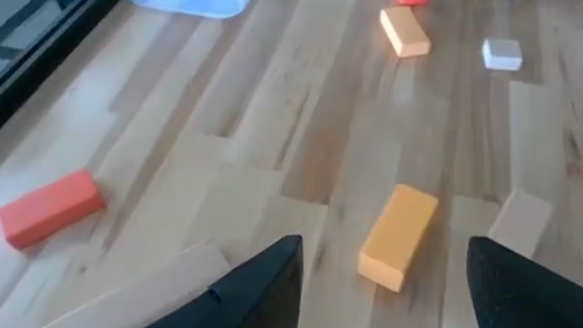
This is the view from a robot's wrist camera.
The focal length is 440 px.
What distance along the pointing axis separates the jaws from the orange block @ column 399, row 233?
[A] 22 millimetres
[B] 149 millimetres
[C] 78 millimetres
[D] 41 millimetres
B
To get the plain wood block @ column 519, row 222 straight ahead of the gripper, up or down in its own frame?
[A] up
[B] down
B
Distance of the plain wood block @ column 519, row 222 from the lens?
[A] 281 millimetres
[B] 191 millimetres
A
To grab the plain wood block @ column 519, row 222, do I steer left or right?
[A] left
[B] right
B
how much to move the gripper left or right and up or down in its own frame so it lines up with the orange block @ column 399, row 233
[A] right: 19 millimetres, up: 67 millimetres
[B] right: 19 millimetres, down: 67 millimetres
B
